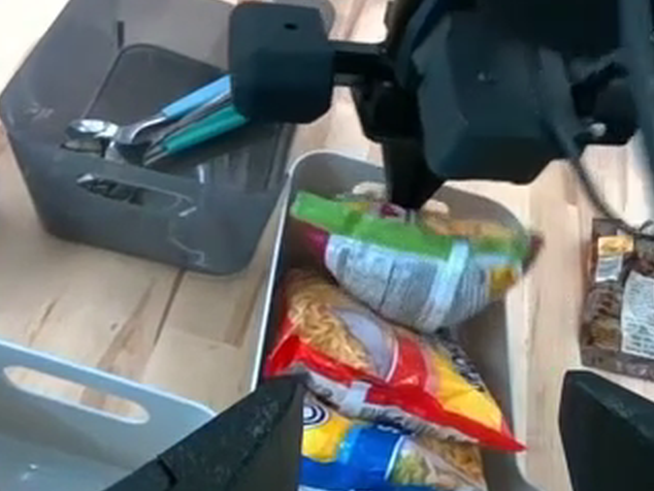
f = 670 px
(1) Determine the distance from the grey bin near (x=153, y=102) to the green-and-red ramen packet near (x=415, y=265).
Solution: About 242 mm, straight-line.
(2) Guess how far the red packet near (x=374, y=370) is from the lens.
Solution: It's 272 mm away.
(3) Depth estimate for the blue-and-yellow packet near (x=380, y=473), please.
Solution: I'd say 248 mm.
